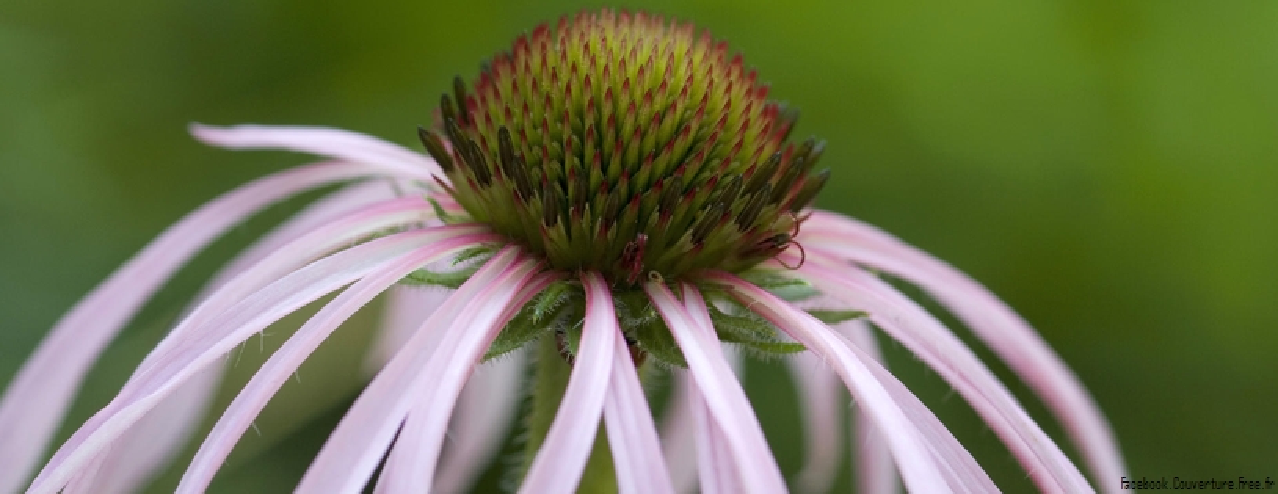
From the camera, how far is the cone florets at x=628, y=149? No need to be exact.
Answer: approximately 11 cm
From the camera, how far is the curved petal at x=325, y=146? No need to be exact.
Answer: approximately 12 cm
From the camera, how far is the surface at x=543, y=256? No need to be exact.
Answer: approximately 11 cm
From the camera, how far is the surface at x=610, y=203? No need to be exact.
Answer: approximately 10 cm
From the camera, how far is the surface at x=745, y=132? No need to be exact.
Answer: approximately 12 cm
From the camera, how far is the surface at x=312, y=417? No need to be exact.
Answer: approximately 15 cm
